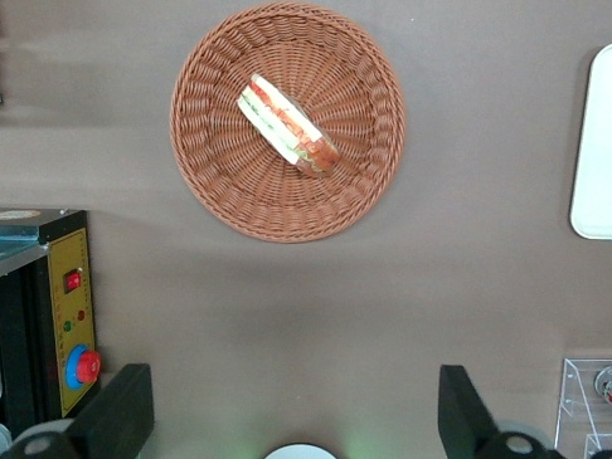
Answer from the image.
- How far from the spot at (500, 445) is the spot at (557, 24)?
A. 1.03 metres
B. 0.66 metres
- B
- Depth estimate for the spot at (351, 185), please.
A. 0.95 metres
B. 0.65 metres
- B
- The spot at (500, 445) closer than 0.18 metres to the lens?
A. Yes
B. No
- A
